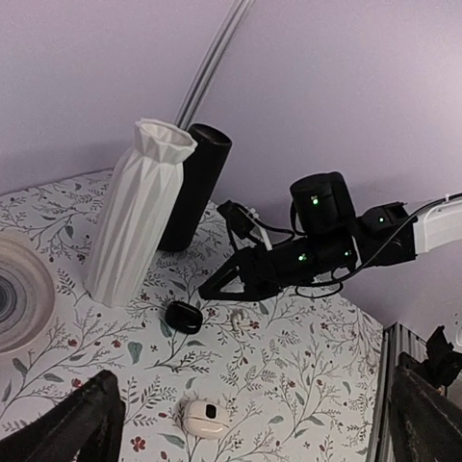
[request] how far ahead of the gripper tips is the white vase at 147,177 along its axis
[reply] Estimated 24.2 cm.
